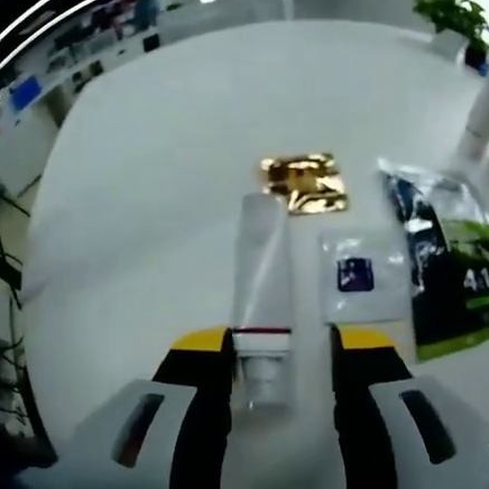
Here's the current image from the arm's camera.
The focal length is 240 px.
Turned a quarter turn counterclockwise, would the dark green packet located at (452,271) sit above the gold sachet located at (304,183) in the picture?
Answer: yes
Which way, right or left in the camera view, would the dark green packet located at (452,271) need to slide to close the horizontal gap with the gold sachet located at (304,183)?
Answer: left
